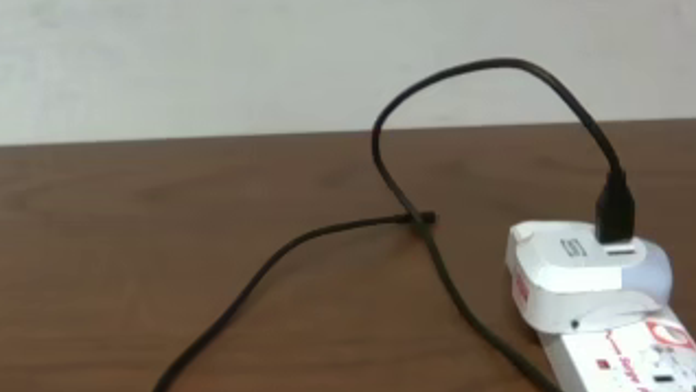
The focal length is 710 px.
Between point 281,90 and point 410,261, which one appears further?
point 281,90

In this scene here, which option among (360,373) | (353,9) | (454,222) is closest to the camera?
(360,373)

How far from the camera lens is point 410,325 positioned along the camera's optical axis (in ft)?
1.269

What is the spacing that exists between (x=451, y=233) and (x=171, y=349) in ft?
0.646

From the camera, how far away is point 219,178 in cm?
55.0

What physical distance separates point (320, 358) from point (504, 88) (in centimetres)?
33.4

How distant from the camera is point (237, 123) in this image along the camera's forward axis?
0.615 metres

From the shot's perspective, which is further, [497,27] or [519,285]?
[497,27]

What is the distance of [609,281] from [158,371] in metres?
0.224

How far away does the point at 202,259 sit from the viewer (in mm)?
449

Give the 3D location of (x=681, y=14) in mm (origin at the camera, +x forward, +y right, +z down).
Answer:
(582, 261, -142)

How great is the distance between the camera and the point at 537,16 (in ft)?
1.899

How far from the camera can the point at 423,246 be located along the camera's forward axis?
457 millimetres

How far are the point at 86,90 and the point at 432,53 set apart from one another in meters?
0.292

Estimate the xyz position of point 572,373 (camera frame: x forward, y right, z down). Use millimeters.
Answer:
(323, 101, 80)

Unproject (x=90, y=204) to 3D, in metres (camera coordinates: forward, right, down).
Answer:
(0.519, -0.192, 0.007)

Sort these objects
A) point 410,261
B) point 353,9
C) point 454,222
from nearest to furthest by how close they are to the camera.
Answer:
point 410,261
point 454,222
point 353,9

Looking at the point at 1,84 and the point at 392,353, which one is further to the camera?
the point at 1,84

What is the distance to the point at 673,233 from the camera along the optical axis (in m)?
0.462

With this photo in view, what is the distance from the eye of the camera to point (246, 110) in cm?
60.9

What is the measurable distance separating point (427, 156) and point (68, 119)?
0.311 metres

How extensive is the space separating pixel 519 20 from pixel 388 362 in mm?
333

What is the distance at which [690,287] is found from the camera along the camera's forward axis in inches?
16.20
